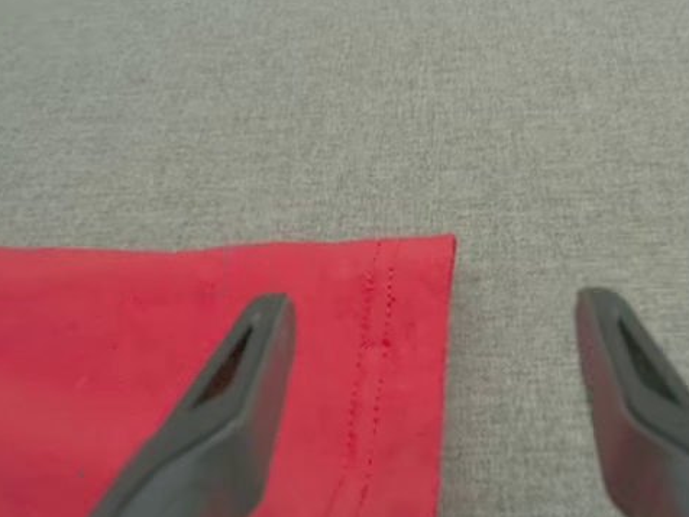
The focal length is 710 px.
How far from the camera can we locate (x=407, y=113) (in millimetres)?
221

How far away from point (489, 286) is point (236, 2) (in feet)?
0.598

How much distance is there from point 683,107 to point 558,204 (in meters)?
0.058

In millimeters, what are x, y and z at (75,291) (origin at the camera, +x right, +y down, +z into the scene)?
(-61, 8, 169)

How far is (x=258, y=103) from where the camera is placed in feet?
0.778

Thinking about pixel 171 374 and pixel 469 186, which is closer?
pixel 171 374

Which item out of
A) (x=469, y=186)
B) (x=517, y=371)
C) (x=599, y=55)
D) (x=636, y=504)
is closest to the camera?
(x=636, y=504)

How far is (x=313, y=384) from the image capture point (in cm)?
14.6

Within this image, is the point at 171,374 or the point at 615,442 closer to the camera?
the point at 615,442

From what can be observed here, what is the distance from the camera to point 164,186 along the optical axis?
0.699 feet

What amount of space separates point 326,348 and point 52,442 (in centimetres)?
5.6

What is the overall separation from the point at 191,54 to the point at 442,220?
130 millimetres

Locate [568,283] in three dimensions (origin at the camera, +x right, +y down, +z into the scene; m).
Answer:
(0.054, 0.006, 0.168)

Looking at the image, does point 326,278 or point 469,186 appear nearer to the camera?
point 326,278

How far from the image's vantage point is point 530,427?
145mm

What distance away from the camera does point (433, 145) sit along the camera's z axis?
20.9 cm

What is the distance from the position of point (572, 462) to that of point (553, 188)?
78 mm

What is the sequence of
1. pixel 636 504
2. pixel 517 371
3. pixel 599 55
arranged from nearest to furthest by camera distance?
pixel 636 504 < pixel 517 371 < pixel 599 55

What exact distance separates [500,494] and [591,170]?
9.7 centimetres

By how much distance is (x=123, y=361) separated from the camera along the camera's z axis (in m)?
0.160

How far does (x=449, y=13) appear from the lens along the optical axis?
0.861 ft

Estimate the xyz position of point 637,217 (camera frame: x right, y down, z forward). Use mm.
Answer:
(75, -10, 178)

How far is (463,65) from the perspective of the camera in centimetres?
23.6
